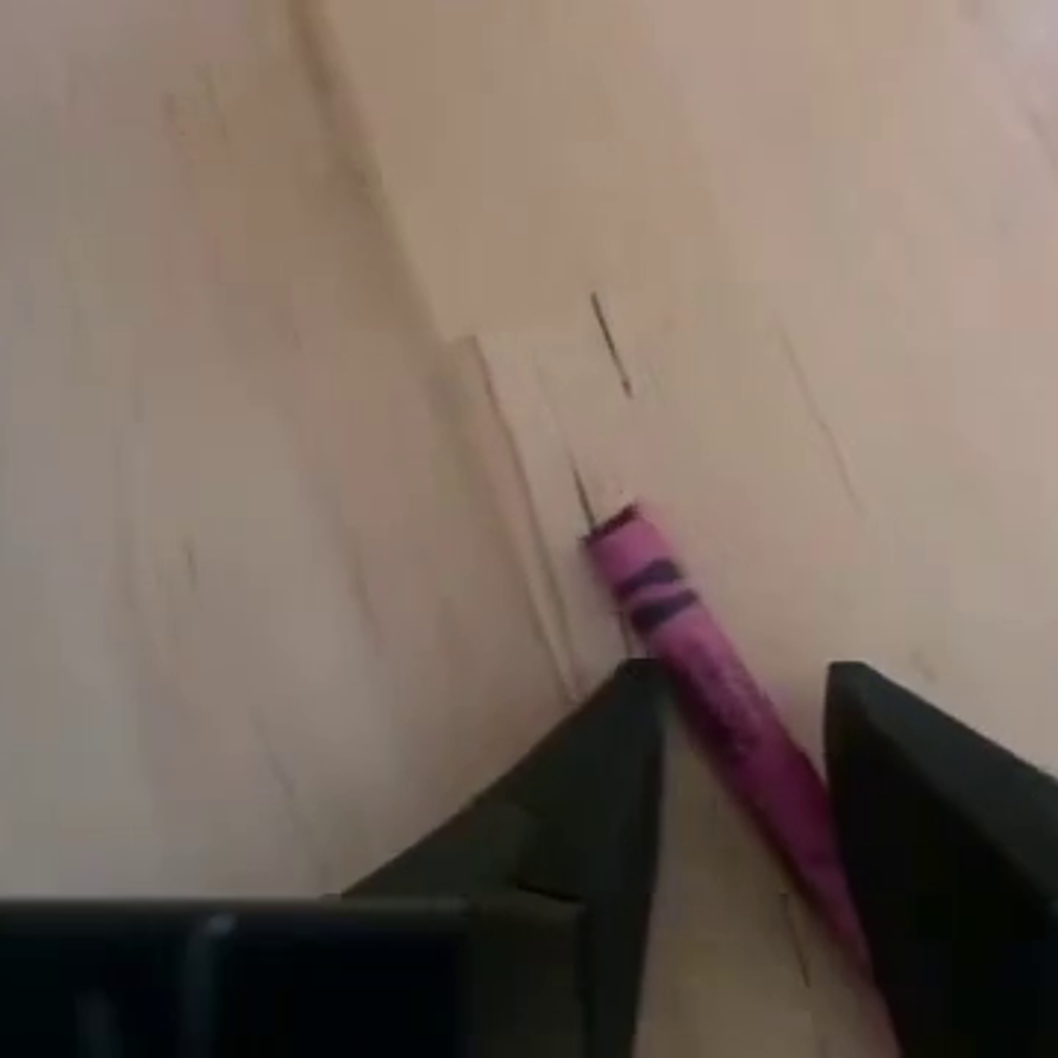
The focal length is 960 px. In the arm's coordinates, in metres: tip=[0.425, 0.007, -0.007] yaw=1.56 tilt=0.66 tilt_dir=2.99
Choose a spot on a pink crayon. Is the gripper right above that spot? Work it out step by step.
Pink crayon: at (709, 680)
Going straight down, the gripper lands at: (757, 696)
Error right in the picture ≈ -0.005 m
Error up in the picture ≈ 0.002 m
Picture right, in the arm's axes = (cos(yaw), sin(yaw)) = (cos(1.56), sin(1.56)) = (0.011, 1.000)
Picture up, in the arm's axes = (-sin(yaw), cos(yaw)) = (-1.000, 0.011)
Move = error right * picture right + error up * picture up = -0.005 * (0.011, 1.000) + 0.002 * (-1.000, 0.011) = (-0.002, -0.005) m
New position = tip + move = (0.425, 0.007) + (-0.002, -0.005) = (0.423, 0.002) m
Distance to move = sqrt((-0.002)^2 + (-0.005)^2) = 0.005 m
Lined up (within 0.02 m)? 0.005 < 0.02, so yes
